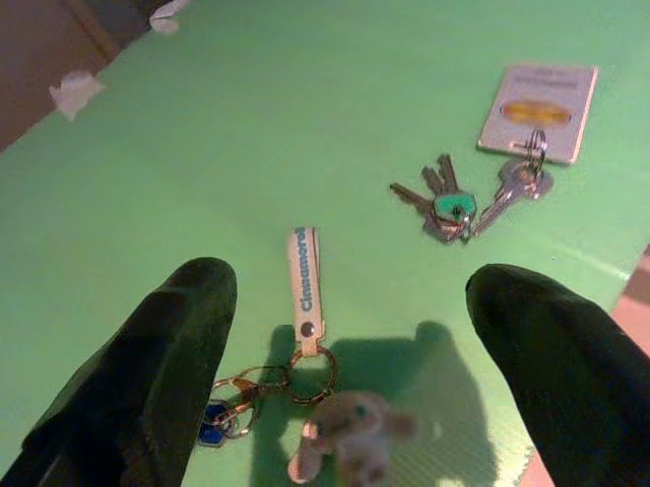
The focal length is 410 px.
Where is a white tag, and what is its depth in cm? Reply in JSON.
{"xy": [303, 242], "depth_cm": 23.8}
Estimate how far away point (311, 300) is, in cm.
22.0
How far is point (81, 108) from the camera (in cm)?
41.3
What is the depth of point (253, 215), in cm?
26.9
